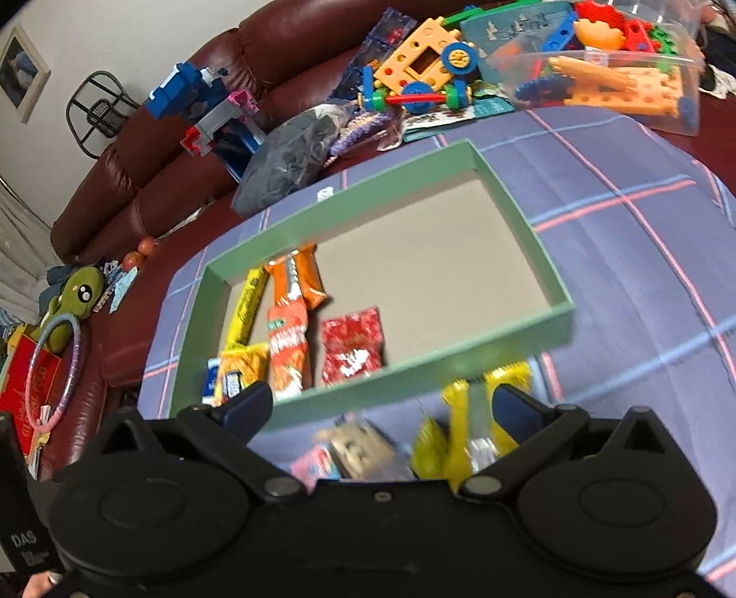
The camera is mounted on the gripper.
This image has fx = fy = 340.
Between pixel <637, 356> and the red pack at pixel <351, 345>, the one that comes first in depth is pixel <637, 356>.
Of pixel <321, 316> and pixel <315, 194>, the camera is closer to pixel <321, 316>.
Of the two, pixel <306, 196> and pixel <345, 489>, the one nearest the camera is pixel <345, 489>.
Measured point to point, pixel <321, 316> and pixel <315, 194> are 10 in apart.
